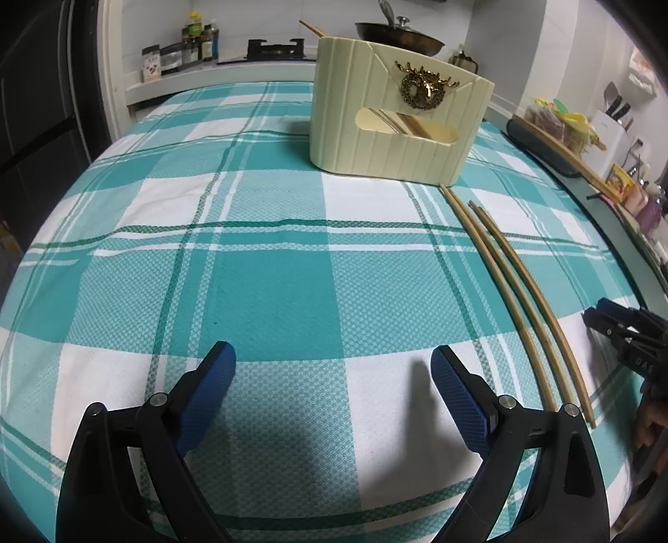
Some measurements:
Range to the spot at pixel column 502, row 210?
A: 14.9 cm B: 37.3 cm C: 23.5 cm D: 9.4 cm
C
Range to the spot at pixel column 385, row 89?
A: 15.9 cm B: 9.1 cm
A
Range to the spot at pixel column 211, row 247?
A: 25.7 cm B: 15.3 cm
B
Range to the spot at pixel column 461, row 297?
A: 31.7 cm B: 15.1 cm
B
